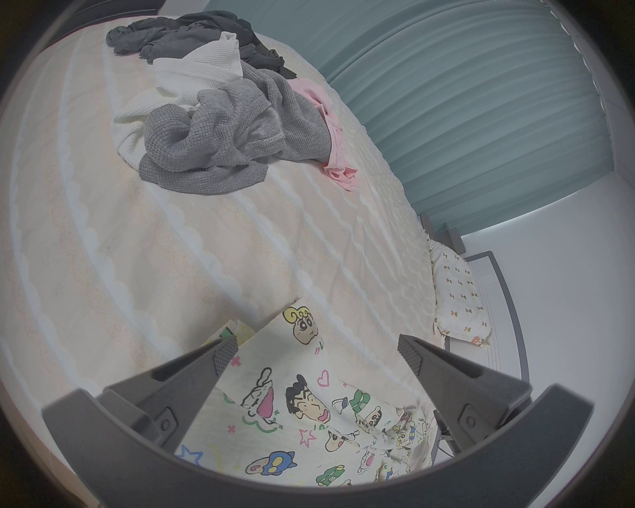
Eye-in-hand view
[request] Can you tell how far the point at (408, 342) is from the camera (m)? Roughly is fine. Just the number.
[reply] 0.08
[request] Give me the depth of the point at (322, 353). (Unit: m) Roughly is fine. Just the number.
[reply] 0.18
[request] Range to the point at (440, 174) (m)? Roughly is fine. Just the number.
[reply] 1.07
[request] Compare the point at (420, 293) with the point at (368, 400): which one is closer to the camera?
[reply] point at (368, 400)
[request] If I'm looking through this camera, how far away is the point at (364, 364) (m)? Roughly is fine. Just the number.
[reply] 0.25
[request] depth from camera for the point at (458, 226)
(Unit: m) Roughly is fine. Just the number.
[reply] 1.30
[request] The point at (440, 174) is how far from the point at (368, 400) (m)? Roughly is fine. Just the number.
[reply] 1.49
